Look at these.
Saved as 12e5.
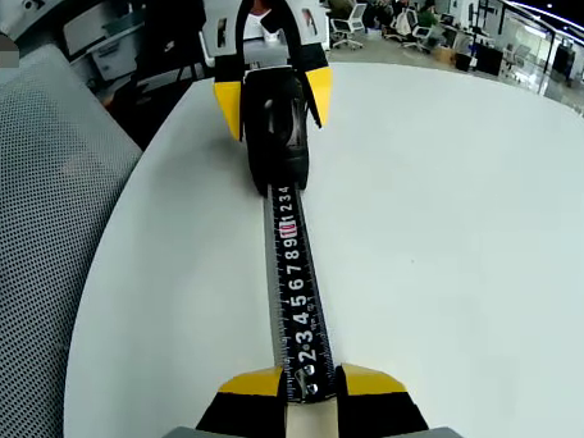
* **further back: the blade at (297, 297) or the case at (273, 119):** The case.
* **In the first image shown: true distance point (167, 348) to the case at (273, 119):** 16 cm.
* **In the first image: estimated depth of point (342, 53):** 316 cm.
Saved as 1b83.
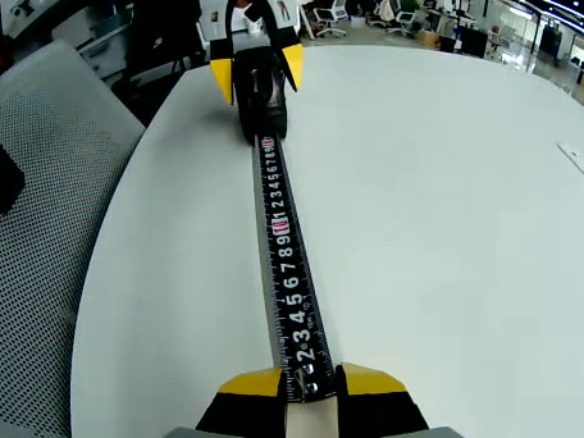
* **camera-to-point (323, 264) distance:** 16 cm.
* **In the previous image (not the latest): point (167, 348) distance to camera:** 13 cm.
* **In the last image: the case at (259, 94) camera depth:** 22 cm.
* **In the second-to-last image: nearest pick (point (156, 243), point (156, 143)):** Point (156, 243).
